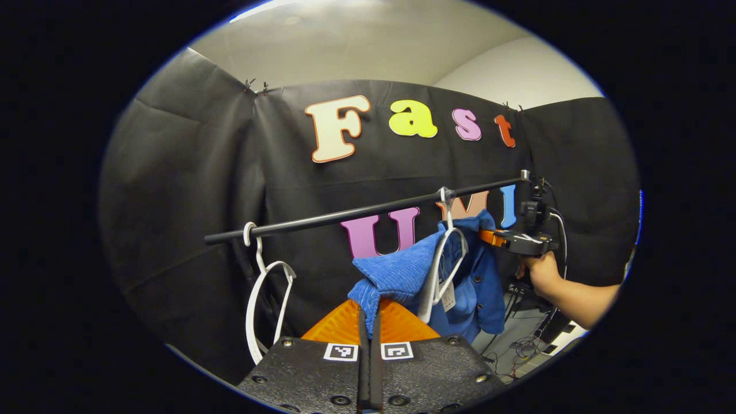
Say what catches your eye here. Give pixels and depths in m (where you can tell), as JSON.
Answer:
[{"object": "small pale tag", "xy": [448, 299]}, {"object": "booth wall", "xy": [190, 190]}, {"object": "garment", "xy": [402, 273]}, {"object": "rail", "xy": [356, 213], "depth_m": 0.266}, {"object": "bare hanger", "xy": [264, 299]}]

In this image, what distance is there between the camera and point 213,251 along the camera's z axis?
1.177 ft

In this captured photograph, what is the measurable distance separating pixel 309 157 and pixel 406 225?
0.488 m

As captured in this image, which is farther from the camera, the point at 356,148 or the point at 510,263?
the point at 510,263

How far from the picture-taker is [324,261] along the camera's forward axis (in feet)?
2.166

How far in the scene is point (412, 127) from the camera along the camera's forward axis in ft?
2.337

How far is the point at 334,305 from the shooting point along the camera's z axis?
0.659 metres

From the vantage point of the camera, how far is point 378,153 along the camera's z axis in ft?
2.245

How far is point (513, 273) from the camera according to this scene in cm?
75.2

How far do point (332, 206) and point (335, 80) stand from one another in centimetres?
68.6

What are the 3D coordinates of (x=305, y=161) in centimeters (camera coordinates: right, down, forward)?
(-23.7, -21.0, 64.4)

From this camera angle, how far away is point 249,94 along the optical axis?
1.747ft

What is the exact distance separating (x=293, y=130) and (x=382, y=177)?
1.377 feet

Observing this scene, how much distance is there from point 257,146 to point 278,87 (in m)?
0.397

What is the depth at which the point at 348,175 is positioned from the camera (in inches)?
26.34

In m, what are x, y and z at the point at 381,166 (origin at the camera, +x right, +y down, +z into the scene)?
(0.053, -0.191, 0.687)

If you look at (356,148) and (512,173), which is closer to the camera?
(356,148)

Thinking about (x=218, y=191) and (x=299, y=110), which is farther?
(x=299, y=110)
